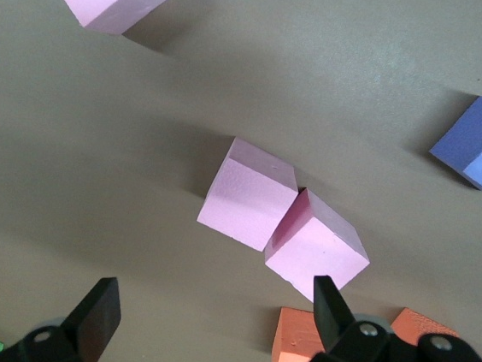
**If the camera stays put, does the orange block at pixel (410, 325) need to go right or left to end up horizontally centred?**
Left.

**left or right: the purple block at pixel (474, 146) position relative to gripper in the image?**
Right.

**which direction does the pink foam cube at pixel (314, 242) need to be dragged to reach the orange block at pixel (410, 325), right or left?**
Right.

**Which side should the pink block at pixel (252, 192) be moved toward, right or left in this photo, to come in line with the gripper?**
Left.

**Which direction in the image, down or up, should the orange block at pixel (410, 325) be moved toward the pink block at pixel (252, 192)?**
Up.

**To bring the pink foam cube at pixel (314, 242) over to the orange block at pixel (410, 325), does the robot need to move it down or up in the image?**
Down.

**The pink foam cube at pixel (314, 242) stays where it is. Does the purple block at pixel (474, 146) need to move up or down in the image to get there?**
Down.

